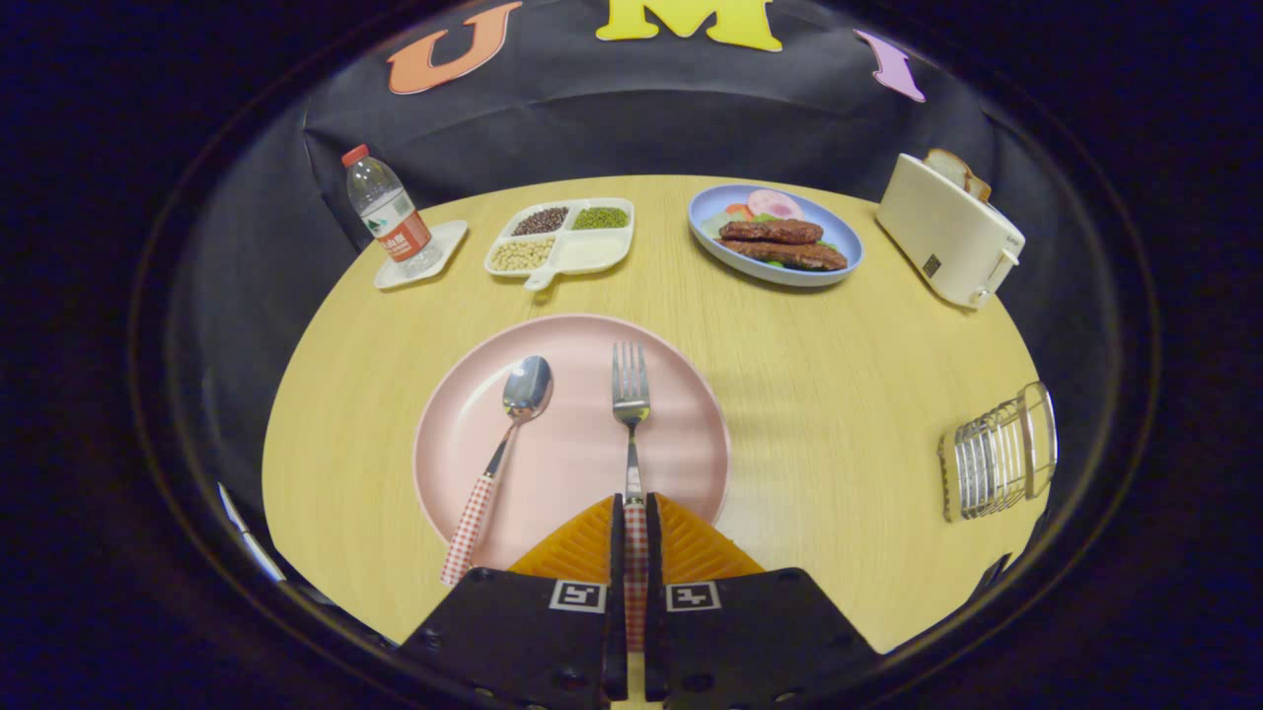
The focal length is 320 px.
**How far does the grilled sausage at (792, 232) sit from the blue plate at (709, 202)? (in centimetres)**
It comes to 13.2 cm.

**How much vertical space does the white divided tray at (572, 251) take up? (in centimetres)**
I'd say 2.3 cm.

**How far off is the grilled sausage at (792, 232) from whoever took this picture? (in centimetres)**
About 27.5 cm.

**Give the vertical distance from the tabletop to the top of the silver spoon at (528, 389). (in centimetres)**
It reaches 4.9 cm.

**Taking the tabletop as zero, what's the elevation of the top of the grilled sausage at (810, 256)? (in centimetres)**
It reaches 4.4 cm.

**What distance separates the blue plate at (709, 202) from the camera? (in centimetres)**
Maybe 35.3 cm.

